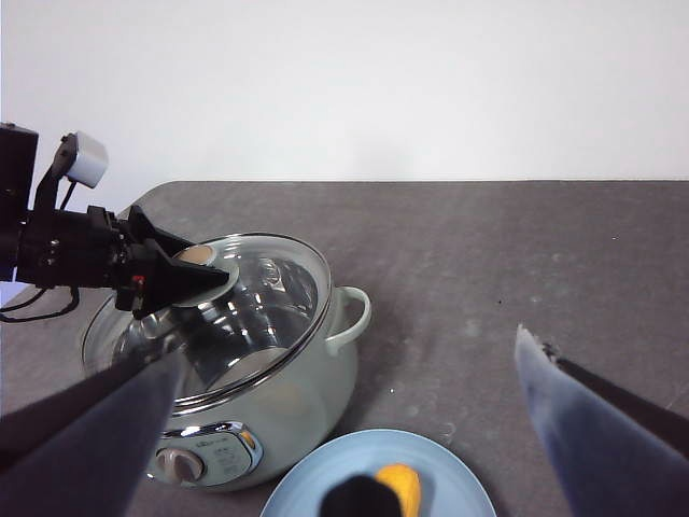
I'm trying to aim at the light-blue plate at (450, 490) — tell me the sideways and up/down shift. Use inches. Adjust 3.3 inches right and 10.4 inches down.
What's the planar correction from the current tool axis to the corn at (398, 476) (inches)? You'd go 1.5 inches right and 9.4 inches down.
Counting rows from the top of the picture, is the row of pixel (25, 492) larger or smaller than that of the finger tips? The row number is larger for pixel (25, 492).
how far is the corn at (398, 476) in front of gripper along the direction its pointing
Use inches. That'd be 7.6 inches.
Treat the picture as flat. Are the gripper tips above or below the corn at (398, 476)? In the picture, the gripper tips are above the corn at (398, 476).
